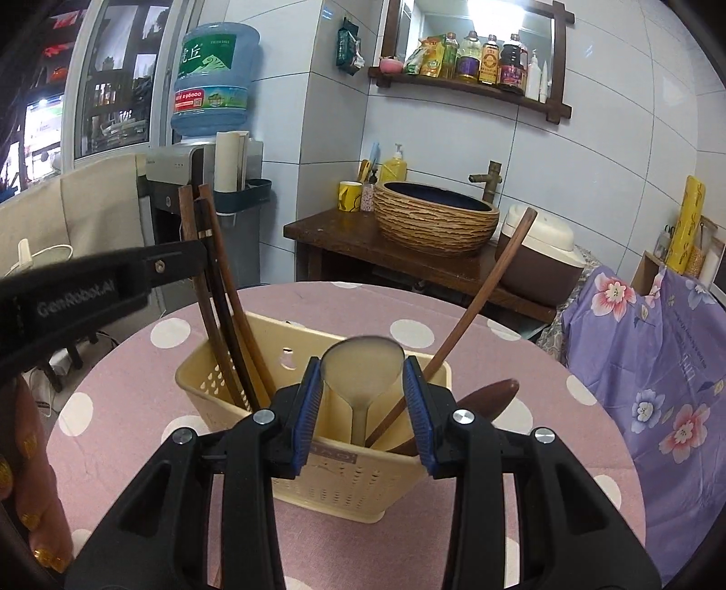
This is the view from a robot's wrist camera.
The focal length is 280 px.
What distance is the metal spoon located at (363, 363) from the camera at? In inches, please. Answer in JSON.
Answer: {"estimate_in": 4.8}
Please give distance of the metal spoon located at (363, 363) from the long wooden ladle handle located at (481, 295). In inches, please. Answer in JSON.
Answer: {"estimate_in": 3.0}
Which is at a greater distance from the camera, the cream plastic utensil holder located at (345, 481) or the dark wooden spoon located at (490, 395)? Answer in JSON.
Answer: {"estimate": "cream plastic utensil holder"}
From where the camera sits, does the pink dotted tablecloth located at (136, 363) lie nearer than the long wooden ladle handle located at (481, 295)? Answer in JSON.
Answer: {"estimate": false}
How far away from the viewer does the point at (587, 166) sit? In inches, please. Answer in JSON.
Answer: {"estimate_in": 27.6}
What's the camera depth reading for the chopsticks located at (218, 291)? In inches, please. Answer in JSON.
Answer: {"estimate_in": 6.0}
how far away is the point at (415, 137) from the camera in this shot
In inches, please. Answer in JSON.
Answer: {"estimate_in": 37.6}
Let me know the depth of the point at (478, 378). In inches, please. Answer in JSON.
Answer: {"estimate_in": 14.1}
